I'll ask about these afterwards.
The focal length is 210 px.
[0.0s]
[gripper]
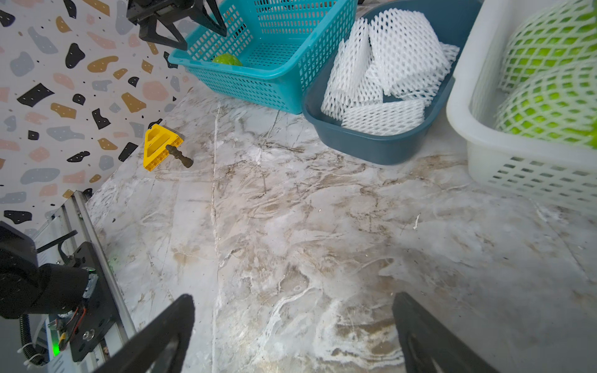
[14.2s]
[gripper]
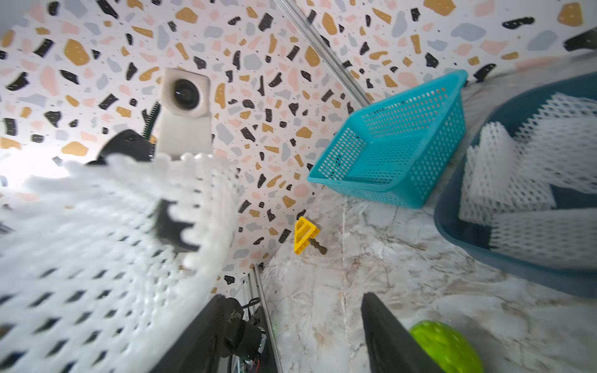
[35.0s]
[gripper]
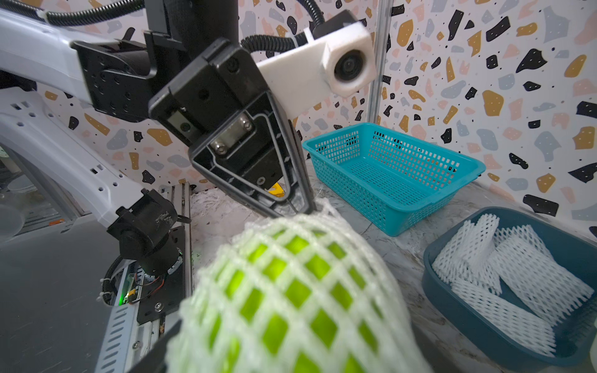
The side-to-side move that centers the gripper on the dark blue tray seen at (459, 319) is 22.3 centimeters right.
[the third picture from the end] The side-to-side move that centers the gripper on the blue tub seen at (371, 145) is 8.4 centimeters right.
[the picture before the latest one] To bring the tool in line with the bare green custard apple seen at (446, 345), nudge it right.
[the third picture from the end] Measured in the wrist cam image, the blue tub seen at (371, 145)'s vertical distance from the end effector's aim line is 2.1 centimeters up.
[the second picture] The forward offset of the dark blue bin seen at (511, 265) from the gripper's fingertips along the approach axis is 9.3 centimeters.
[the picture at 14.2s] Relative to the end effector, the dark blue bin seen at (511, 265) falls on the right.
